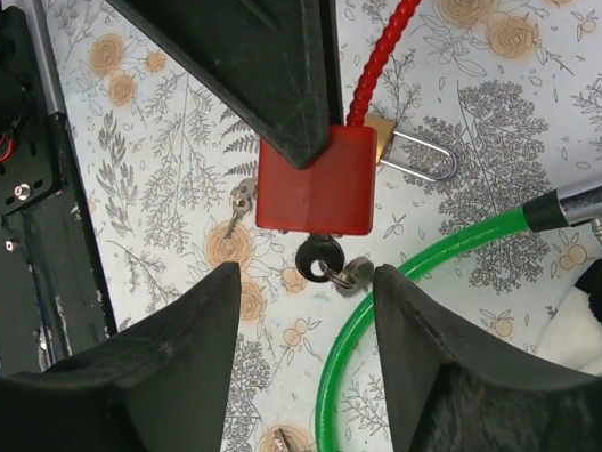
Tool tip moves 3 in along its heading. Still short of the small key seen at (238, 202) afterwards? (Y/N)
Y
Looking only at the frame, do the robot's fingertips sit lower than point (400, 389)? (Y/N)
N.
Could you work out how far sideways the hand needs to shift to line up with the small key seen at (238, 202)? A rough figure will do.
Something like 5 cm left.
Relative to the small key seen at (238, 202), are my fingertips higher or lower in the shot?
In the shot, the fingertips appear lower than the small key seen at (238, 202).
